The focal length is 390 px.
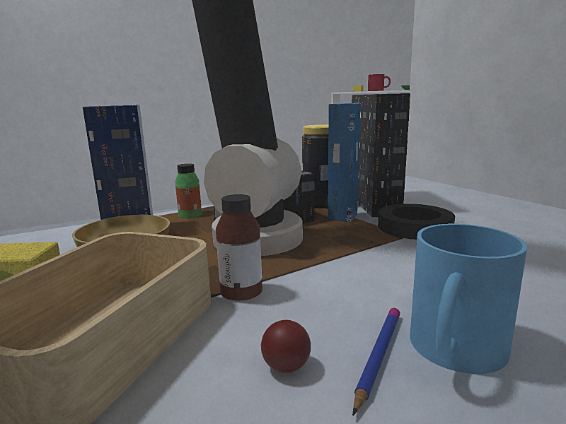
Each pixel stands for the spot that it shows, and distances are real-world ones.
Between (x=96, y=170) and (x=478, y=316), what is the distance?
52.5 cm

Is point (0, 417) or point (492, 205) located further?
point (492, 205)

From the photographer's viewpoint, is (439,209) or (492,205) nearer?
(439,209)

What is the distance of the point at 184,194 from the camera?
0.706 meters

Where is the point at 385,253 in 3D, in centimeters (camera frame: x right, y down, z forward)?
(14.1, 5.7, 54.3)

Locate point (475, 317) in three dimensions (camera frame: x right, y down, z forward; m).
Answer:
(0.143, 0.078, 0.293)

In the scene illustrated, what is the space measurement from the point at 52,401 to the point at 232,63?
401mm

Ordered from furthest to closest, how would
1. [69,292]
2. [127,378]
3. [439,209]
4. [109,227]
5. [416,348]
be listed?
[439,209], [109,227], [69,292], [416,348], [127,378]

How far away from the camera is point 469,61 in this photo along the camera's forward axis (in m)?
0.844

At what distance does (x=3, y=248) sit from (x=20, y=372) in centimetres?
35.6

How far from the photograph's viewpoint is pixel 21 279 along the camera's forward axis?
13.44 inches

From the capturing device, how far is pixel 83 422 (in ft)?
0.850

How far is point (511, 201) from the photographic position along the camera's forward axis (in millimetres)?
780

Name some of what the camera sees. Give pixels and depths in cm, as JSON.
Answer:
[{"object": "mug", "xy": [475, 299], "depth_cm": 28.9}, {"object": "box", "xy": [343, 160], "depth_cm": 64.9}, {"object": "pen", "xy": [375, 360], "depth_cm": 30.9}]

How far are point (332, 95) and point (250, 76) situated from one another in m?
1.893

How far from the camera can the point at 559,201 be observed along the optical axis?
2.383 feet

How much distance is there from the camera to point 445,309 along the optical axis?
0.874ft

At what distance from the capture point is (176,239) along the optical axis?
421mm
